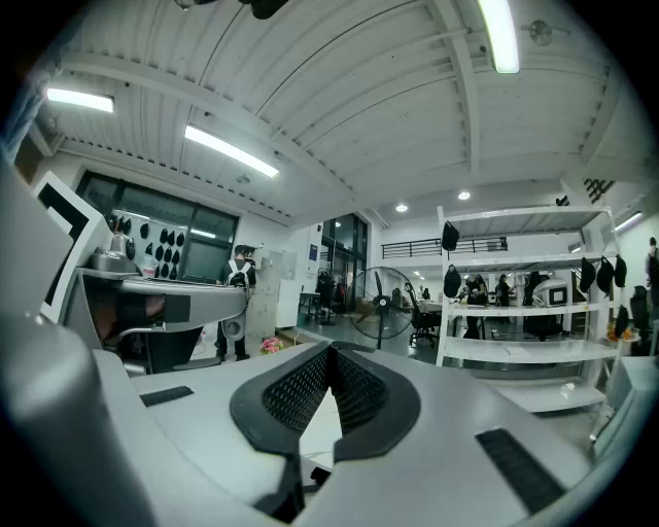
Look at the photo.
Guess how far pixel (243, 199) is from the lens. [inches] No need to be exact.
115
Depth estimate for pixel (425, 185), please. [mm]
1914
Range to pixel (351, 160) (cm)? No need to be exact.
189
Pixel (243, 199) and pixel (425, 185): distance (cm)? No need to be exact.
340
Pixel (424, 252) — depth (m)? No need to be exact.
6.62
